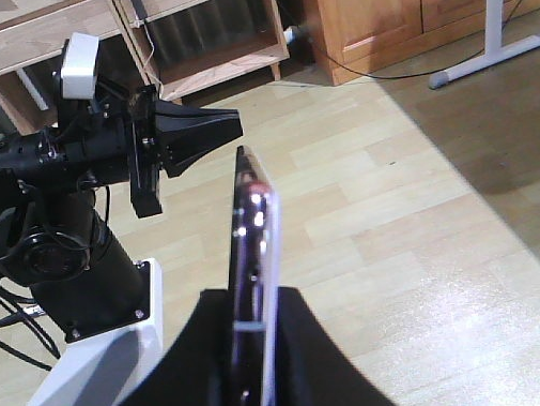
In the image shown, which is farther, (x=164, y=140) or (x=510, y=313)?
(x=510, y=313)

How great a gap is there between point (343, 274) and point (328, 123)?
0.726 meters

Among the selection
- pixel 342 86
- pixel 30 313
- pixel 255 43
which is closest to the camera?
pixel 30 313

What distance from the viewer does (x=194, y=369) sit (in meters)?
0.082

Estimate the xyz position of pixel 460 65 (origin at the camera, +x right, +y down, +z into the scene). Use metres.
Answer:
(0.707, -0.511, 2.003)

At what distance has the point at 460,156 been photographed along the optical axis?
171.6cm

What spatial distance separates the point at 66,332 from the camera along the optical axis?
1.660ft

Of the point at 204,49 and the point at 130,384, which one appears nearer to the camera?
the point at 130,384

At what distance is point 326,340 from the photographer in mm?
95

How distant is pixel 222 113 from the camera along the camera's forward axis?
440mm

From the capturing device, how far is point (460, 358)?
125.2cm

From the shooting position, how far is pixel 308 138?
1.992 meters

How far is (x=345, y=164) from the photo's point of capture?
6.017ft

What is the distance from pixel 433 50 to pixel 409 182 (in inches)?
30.63

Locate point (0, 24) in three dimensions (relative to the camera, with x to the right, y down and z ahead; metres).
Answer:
(-0.996, -0.662, 1.923)

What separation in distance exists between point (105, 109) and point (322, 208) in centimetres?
132.7

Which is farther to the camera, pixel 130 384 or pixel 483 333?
pixel 483 333

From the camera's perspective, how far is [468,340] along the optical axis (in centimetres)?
127.7

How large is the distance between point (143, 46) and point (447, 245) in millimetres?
1436

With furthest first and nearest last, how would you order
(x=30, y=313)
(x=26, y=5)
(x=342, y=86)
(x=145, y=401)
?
(x=342, y=86), (x=26, y=5), (x=30, y=313), (x=145, y=401)

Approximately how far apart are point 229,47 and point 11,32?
3.063ft

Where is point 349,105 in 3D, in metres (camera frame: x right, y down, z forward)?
(0.309, -0.381, 2.072)

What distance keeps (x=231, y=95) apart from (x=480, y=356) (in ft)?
5.059
